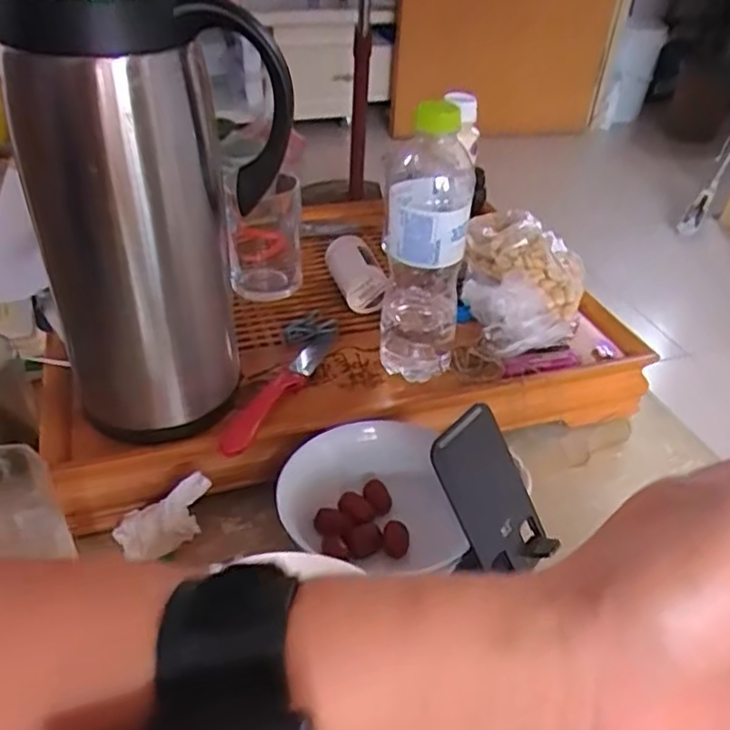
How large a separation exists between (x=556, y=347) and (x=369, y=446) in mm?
205

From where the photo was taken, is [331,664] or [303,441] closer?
[331,664]

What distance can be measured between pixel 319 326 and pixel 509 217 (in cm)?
24.8

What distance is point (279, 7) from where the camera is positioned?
7.325ft

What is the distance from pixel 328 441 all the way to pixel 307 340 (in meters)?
0.135

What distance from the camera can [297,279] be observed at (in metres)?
0.688

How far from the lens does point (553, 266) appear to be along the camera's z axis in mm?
652

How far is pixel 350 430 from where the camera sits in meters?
0.531

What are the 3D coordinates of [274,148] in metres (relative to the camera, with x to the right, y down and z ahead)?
(-0.057, -0.138, 0.420)

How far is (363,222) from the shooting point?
0.823 metres

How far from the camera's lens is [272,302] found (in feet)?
2.251

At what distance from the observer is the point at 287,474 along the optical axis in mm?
512

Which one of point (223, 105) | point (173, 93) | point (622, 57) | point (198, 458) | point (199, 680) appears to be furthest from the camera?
point (622, 57)

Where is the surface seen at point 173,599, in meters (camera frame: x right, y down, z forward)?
(-0.054, 0.066, 0.187)

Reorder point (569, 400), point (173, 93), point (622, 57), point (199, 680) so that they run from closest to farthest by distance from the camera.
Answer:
point (199, 680)
point (173, 93)
point (569, 400)
point (622, 57)

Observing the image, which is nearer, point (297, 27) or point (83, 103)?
point (83, 103)

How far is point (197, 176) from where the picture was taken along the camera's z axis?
16.08 inches

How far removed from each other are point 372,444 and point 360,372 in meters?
0.076

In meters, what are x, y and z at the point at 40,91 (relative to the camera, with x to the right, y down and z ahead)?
(-0.190, -0.160, 0.386)

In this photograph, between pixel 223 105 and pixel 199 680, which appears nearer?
pixel 199 680

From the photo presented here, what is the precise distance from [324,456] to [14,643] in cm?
34.7

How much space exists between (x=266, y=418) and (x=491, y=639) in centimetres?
36.9

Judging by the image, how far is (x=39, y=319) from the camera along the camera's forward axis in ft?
1.858
